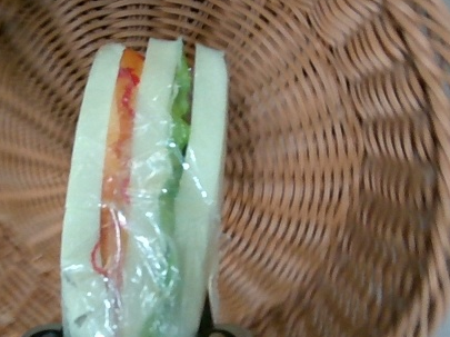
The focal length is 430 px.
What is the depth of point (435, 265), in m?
0.172
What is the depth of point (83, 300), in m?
0.122
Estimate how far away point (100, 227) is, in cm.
12.8
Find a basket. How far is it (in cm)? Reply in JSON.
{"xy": [353, 172], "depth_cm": 21.1}
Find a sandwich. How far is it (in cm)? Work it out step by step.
Pixel: (145, 189)
Edges: (63, 227), (217, 236)
Span in pixels = sqrt((217 - 63)^2 + (236 - 227)^2) = 154 px
True span: about 4.7 cm
Distance = focal length * true span / span in pixels = 430 * 4.7 / 154 = 13.1 cm
